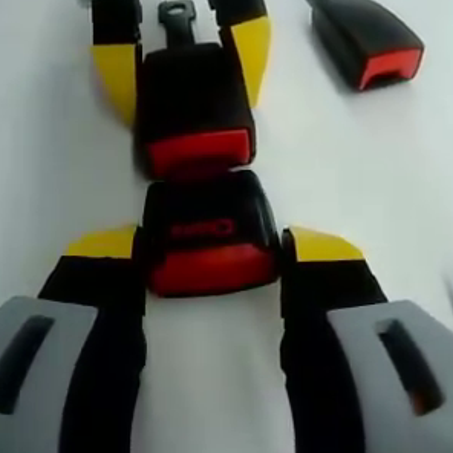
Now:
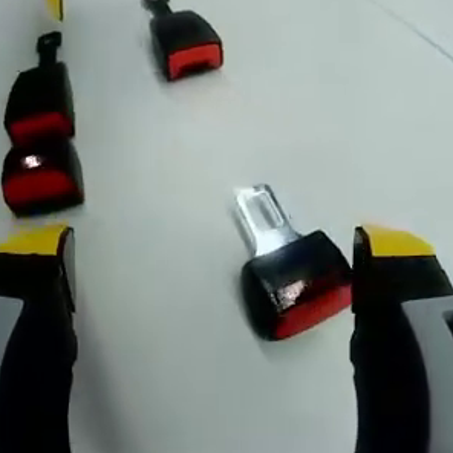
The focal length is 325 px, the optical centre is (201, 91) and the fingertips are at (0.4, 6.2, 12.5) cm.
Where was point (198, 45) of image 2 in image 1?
[400, 48]
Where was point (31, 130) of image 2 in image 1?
[200, 154]
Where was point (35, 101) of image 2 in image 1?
[184, 104]
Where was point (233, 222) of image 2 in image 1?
[446, 289]
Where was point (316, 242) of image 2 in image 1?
out of view
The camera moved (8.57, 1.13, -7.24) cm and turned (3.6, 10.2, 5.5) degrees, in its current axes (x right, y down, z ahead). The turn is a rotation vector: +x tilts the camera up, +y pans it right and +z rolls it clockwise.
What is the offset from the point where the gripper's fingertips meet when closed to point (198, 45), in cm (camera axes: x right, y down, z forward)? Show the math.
Match in image 1: (400, 48)
Lens distortion: too large to triangulate
Depth by eye ≈ 25.4 cm
Right of the camera = (x - centre x) × depth / focal length = (198 - 201) × 25.4 / 325 = -0.2 cm
Down from the camera = (y - centre y) × depth / focal length = (45 - 91) × 25.4 / 325 = -3.6 cm
From the fingertips = (right, down, depth) - fingertips = (-0.2, -3.6, 25.4) - (0.4, 6.2, 12.5) = (-0.6, -9.8, 12.9) cm
Would closing now pinch that exact spot? no
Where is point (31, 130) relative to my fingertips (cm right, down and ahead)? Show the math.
Match in image 1: (200, 154)
Lens distortion: too large to triangulate
Depth by eye ≈ 20.0 cm
Right of the camera ≈ -11.7 cm
Down from the camera ≈ 2.7 cm
From the fingertips = (right, down, depth) - fingertips = (-11.7, 2.7, 20.0) - (0.4, 6.2, 12.5) = (-12.1, -3.5, 7.5) cm
Would closing now pinch that exact spot? no
